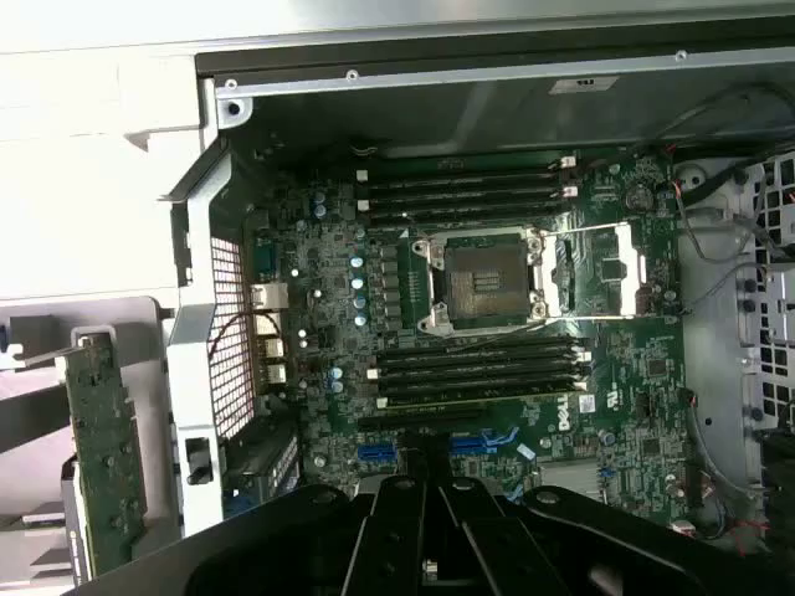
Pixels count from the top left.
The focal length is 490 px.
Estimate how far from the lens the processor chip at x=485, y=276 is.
349 millimeters from the camera.
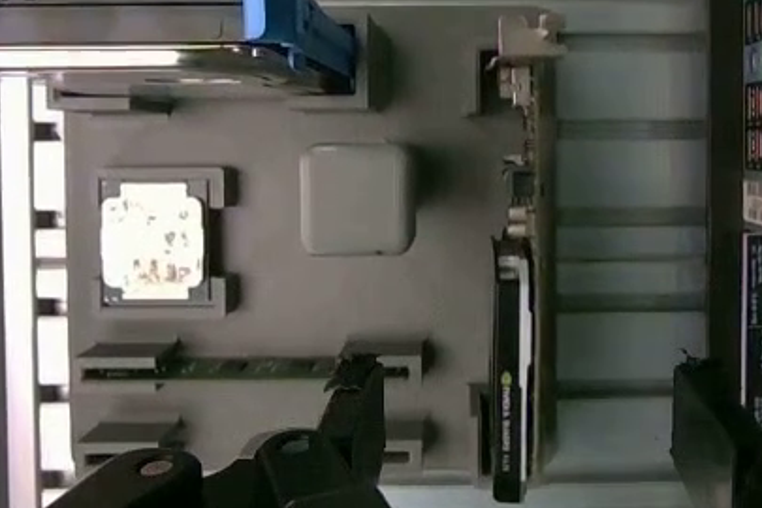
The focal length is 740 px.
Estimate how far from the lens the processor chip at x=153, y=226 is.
312 millimeters from the camera.
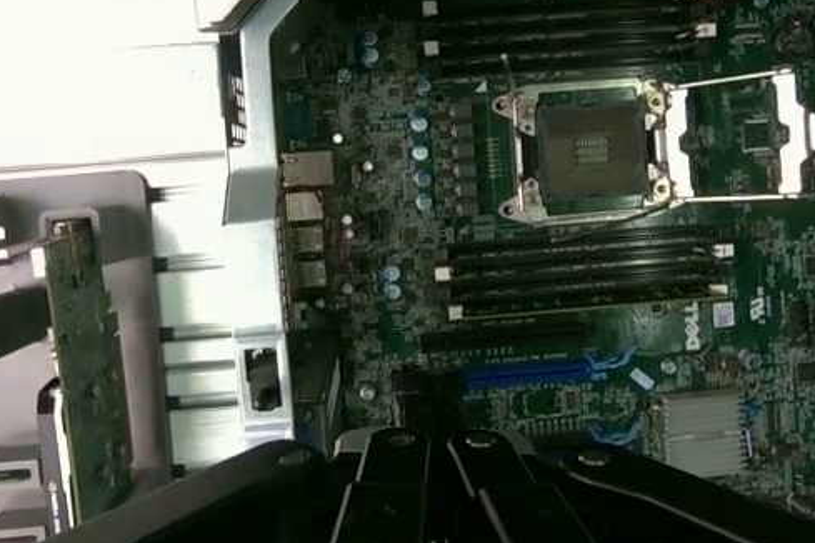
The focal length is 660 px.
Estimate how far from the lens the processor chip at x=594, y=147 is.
350 millimeters from the camera.
